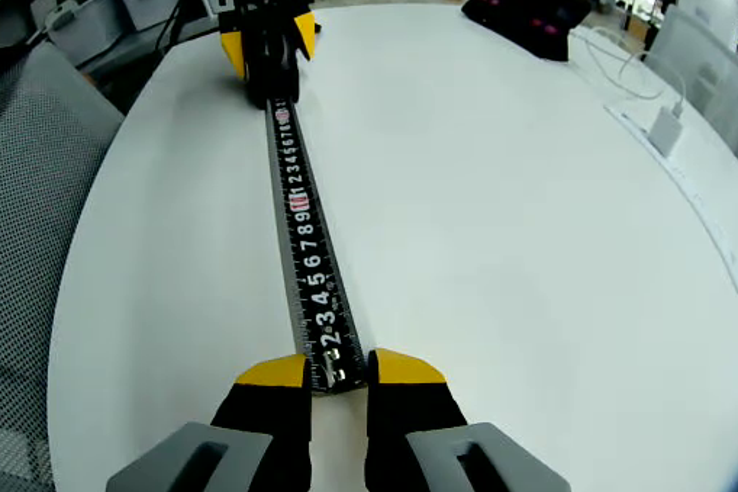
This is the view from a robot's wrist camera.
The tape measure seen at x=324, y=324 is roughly 26 mm across.
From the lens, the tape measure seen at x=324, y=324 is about 124 mm away.
